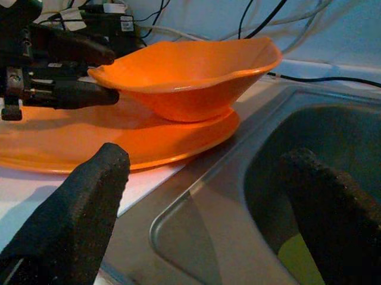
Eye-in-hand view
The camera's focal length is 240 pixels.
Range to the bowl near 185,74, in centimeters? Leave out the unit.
33.8

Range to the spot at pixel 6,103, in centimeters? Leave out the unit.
19.4

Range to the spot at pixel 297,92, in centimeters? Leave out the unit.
40.3

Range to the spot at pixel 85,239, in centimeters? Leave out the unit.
6.4

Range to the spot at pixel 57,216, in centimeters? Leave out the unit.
5.9

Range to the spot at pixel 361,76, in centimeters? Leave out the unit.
41.6

